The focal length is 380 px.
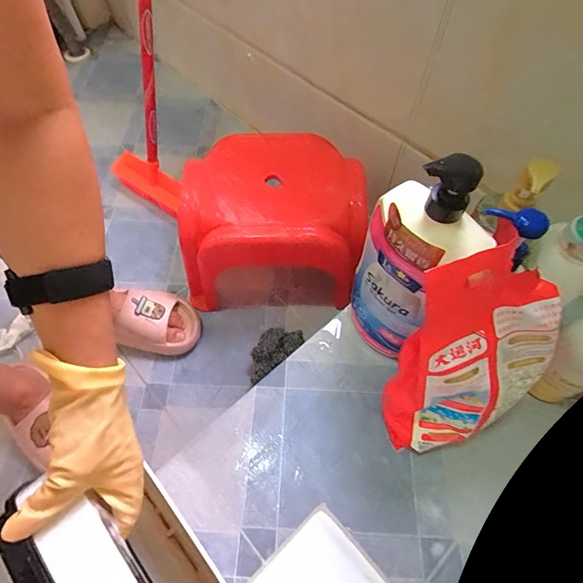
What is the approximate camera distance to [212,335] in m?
0.76

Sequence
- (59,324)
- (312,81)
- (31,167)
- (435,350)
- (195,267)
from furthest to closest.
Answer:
1. (312,81)
2. (195,267)
3. (435,350)
4. (59,324)
5. (31,167)

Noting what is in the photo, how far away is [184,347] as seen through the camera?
0.73 metres

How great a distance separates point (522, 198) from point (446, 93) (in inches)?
21.49

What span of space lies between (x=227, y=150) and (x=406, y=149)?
1.087 ft

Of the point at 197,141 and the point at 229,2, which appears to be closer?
the point at 229,2

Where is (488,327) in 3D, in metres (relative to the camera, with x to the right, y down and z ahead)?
(0.201, 0.037, 0.391)

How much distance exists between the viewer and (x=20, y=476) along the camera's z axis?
63.7 cm

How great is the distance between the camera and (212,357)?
0.74m

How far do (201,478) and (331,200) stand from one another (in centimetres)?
47.5

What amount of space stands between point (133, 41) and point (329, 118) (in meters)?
0.90

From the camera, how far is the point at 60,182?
0.25 metres

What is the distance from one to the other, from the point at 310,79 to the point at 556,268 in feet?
2.01

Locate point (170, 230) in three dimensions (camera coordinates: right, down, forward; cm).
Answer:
(-28.3, -14.3, 89.5)

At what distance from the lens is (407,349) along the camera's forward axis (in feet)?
1.27

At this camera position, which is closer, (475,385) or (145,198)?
(475,385)

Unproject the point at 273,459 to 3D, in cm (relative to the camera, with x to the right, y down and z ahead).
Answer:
(-2.4, 21.8, 49.8)

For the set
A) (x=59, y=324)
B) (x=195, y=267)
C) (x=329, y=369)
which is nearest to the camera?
(x=59, y=324)

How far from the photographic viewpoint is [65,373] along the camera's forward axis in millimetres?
282

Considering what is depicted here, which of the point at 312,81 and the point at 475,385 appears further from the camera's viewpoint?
the point at 312,81

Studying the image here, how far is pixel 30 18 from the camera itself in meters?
0.20

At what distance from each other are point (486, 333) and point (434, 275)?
0.09 m

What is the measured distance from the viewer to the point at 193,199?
66.7 centimetres
